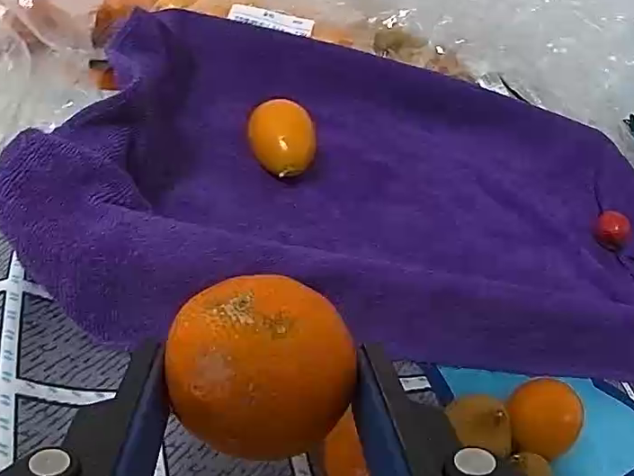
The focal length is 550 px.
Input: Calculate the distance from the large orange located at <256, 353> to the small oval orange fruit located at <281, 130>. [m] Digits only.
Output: 0.160
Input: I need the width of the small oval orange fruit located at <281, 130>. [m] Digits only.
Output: 0.030
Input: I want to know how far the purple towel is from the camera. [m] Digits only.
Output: 0.277
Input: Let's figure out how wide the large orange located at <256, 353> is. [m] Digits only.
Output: 0.038
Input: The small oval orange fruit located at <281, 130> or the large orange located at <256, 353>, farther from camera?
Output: small oval orange fruit
